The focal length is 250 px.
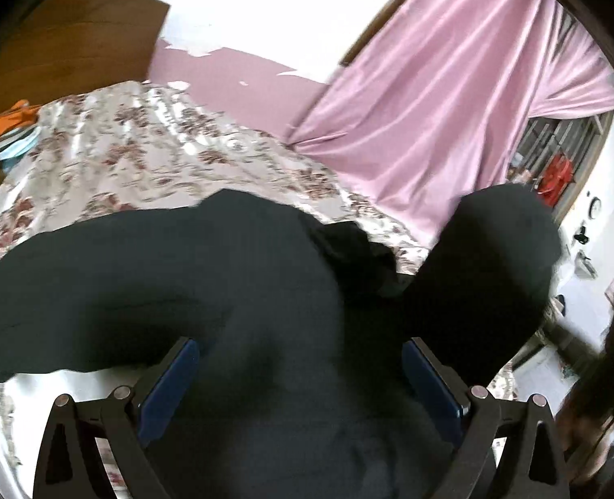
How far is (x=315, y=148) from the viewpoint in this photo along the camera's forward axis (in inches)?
39.23

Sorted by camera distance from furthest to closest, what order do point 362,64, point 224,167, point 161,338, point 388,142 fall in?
point 388,142, point 362,64, point 224,167, point 161,338

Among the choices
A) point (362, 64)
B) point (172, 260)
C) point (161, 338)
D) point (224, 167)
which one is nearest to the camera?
point (161, 338)

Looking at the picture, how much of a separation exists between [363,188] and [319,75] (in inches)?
21.77

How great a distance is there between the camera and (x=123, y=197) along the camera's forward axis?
0.307 metres

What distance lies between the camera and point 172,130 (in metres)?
0.639

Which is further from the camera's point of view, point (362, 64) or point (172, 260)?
point (362, 64)

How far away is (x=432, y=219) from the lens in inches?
42.60

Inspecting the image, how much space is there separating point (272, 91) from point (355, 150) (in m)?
0.443

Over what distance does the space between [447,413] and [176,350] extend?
0.361ft

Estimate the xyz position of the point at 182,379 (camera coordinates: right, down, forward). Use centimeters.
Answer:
(-5.3, 5.4, 8.6)

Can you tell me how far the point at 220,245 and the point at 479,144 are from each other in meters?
1.186

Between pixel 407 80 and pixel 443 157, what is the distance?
1.199ft

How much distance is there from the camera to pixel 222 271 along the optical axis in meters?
0.234

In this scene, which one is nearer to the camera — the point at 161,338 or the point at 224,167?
the point at 161,338

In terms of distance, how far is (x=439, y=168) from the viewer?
3.085 ft

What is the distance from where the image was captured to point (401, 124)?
88.6 cm

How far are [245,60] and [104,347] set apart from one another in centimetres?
116.1

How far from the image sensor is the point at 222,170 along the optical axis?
1.540 ft

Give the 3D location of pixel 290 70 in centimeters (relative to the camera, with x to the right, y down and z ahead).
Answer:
(-6.5, -77.1, 86.5)

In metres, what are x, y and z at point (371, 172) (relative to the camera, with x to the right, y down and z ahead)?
(0.295, -0.354, 1.076)

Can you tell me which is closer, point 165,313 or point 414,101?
point 165,313

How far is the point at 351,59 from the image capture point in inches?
32.04
